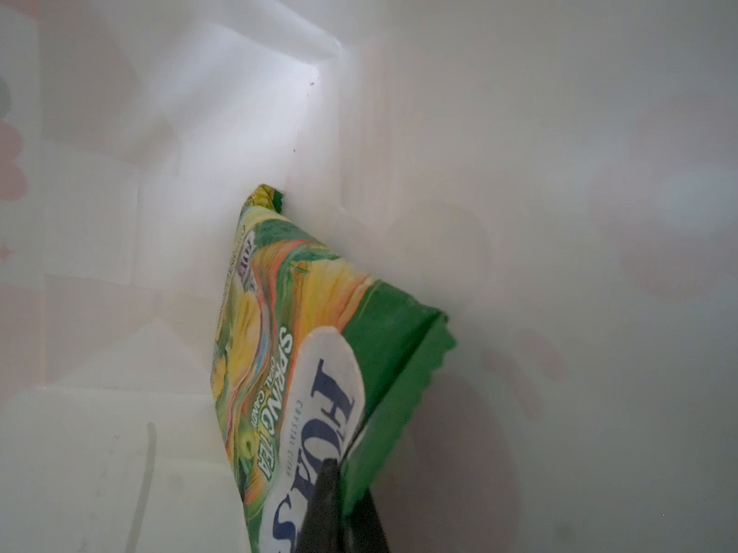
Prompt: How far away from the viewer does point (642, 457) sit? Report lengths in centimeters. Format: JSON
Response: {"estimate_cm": 8.3}

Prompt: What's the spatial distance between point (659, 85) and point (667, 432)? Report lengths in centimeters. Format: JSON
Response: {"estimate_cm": 7.8}

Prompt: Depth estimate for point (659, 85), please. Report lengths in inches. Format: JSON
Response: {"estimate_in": 3.3}

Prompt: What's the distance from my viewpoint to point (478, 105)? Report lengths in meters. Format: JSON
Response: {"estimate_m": 0.109}

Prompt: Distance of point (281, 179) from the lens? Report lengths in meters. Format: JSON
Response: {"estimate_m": 0.174}

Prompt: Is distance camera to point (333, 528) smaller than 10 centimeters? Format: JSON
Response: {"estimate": true}

